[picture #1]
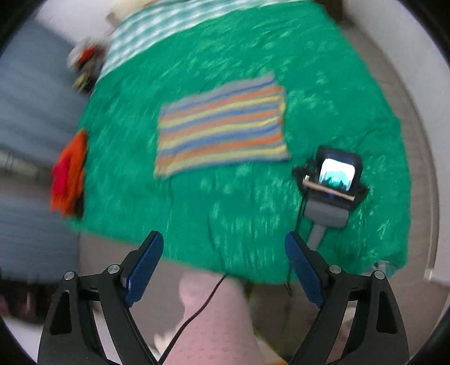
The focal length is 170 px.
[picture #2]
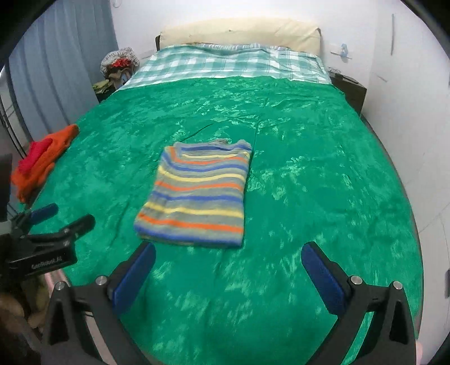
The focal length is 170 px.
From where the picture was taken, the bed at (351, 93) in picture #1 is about 31.3 centimeters away.
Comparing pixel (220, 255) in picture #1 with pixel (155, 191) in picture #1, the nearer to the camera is pixel (220, 255) in picture #1.
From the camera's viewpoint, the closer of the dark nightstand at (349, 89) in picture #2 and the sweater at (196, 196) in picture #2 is the sweater.
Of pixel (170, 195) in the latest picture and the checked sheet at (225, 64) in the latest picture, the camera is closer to pixel (170, 195) in the latest picture.
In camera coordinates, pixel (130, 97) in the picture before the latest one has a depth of 68.5 centimeters.
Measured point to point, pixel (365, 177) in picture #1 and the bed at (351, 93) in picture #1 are 23.5 centimeters apart.
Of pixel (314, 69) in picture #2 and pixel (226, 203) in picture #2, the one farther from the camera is pixel (314, 69) in picture #2.
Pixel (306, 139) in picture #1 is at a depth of 36.2 centimeters.
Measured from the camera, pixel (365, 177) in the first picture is 29.0 centimeters away.
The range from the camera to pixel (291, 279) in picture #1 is 32.2 centimeters.
